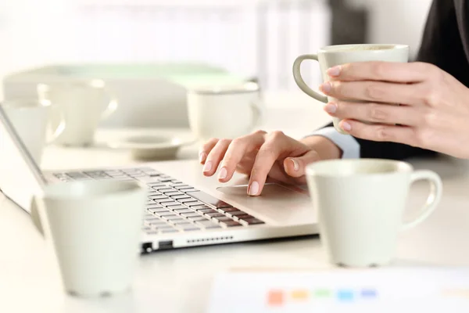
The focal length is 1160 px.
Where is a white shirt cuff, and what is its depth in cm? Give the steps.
Position in the image: (340, 142)
Edge pixels: (318, 129), (359, 153)
Apparent span = √((359 - 318)² + (153 - 129)²) = 48 px
Real span ≈ 5.9 cm
Depth = focal length · real span / apparent span = 1160 · 5.9 / 48 = 142.6 cm
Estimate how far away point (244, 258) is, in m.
1.103
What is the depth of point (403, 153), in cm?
150.7
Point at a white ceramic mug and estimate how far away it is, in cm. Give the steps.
Position in the image: (366, 206)
Edge pixels: (319, 224), (439, 179)
Apparent span = √((439 - 319)² + (224 - 179)²) = 128 px
Real span ≈ 11.6 cm
Depth = focal length · real span / apparent span = 1160 · 11.6 / 128 = 105.1 cm
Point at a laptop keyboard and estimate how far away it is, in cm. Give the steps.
Position in the image: (173, 202)
Edge pixels: (54, 174), (263, 222)
Apparent span = √((263 - 54)² + (222 - 174)²) = 214 px
Real span ≈ 22.2 cm
Depth = focal length · real span / apparent span = 1160 · 22.2 / 214 = 120.3 cm
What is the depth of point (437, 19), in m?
1.616
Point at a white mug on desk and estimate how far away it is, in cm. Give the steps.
Position in the image: (79, 108)
Edge pixels: (57, 82), (96, 127)
Apparent span = √((96 - 57)² + (127 - 82)²) = 60 px
Real span ≈ 8.4 cm
Depth = focal length · real span / apparent span = 1160 · 8.4 / 60 = 162.4 cm
